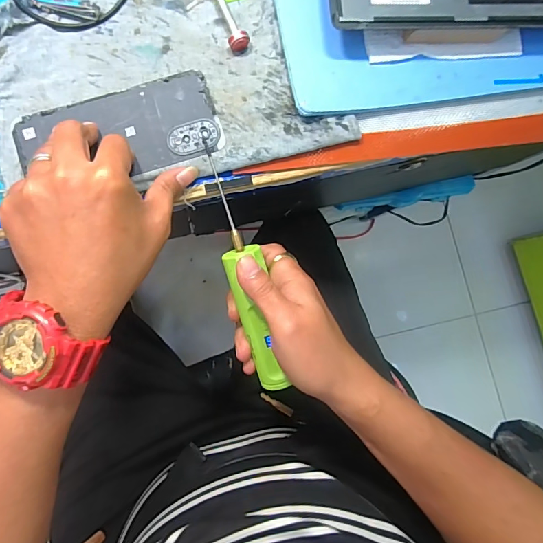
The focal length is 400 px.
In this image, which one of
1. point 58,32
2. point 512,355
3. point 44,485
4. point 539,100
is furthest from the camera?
point 512,355

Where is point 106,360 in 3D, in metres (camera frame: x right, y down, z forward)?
(-0.217, 0.111, 0.522)

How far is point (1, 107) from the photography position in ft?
0.949

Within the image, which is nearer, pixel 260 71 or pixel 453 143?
pixel 260 71

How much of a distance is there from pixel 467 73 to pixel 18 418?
0.428 metres

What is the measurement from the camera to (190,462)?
43.4cm

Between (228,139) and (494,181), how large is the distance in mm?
1144

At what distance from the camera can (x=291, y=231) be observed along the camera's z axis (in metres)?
0.667

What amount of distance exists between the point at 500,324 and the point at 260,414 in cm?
96.1

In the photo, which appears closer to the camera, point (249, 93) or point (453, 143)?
point (249, 93)

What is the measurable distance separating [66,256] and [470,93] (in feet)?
1.148

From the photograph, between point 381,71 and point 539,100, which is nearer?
point 381,71

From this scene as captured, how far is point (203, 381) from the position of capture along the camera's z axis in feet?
2.088

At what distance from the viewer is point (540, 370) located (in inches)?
48.78

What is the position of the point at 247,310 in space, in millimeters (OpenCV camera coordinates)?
(-21, 29, 335)

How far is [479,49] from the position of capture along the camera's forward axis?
0.347 m

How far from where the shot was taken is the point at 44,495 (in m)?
0.266

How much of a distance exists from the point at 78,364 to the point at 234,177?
0.599ft

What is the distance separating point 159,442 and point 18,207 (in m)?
0.382

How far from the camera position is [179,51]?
31.4 centimetres

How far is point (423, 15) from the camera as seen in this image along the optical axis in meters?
0.307

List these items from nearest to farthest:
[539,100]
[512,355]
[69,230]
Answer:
[69,230] < [539,100] < [512,355]

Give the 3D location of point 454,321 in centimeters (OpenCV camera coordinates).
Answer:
(54.4, 13.6, 129.5)
